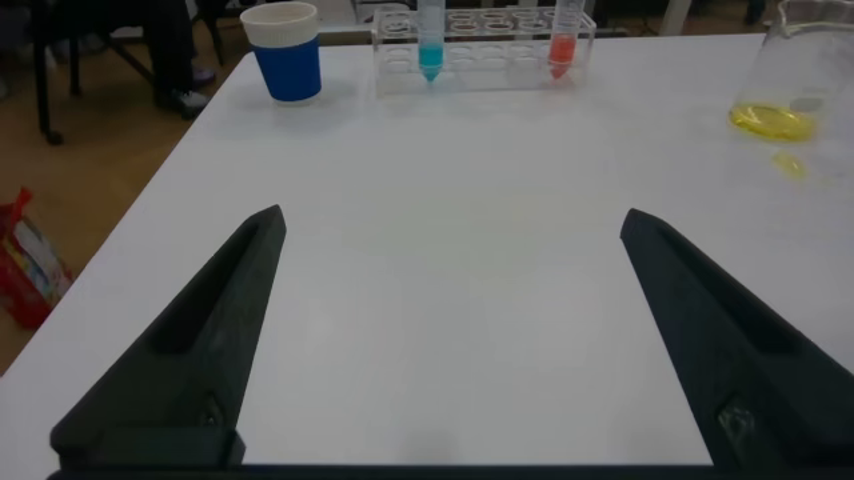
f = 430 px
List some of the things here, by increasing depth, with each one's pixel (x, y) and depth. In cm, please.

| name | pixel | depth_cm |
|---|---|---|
| glass beaker | [806, 58] | 36.2 |
| blue and white cup | [283, 39] | 42.4 |
| tube with blue liquid | [431, 18] | 44.4 |
| tube with red liquid | [567, 19] | 45.1 |
| clear test tube rack | [485, 48] | 53.6 |

